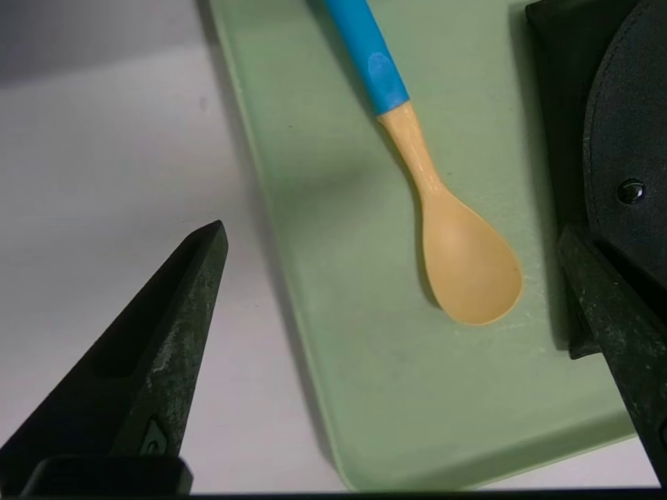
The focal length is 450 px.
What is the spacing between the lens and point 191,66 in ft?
0.603

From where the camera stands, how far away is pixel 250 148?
0.191 m

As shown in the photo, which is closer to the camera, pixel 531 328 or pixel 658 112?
pixel 658 112

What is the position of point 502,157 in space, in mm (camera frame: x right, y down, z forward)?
(77, -42, 198)

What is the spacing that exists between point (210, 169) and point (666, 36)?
0.608ft

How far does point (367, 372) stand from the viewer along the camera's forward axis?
0.210m

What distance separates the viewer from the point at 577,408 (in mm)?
224

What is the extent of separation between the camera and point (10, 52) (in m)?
0.178

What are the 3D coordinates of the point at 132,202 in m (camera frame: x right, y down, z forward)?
(-0.083, -0.020, 0.191)

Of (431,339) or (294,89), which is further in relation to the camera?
(431,339)

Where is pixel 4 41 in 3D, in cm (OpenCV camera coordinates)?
(-12.5, -7.9, 17.7)

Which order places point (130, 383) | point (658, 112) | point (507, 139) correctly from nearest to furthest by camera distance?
point (130, 383)
point (658, 112)
point (507, 139)

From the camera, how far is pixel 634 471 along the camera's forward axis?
9.28 inches

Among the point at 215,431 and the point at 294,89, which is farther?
the point at 215,431

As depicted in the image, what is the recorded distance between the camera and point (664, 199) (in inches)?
6.82

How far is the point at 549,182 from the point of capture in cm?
20.2

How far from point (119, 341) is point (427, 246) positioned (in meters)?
0.143

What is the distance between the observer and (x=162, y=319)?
0.284 ft

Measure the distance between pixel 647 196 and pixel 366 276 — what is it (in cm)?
12.1

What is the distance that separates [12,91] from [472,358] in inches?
8.88

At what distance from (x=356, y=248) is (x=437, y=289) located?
0.136 ft

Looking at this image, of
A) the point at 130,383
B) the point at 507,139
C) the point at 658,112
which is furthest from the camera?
the point at 507,139

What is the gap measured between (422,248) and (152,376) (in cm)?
14.5
